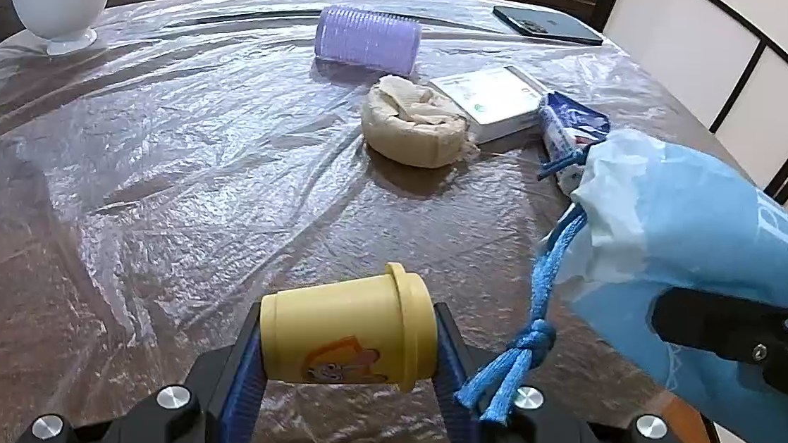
Q1. Want the bag seen at x=697, y=263 farther from the image centre? Push it from which side, left or right? Return JSON.
A1. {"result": "left"}

Q2. Ranking the objects by how close they appear to the image's bottom edge, closest first, does the purple roller rank above the beige crumpled wad? Return JSON.
A2. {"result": "no"}

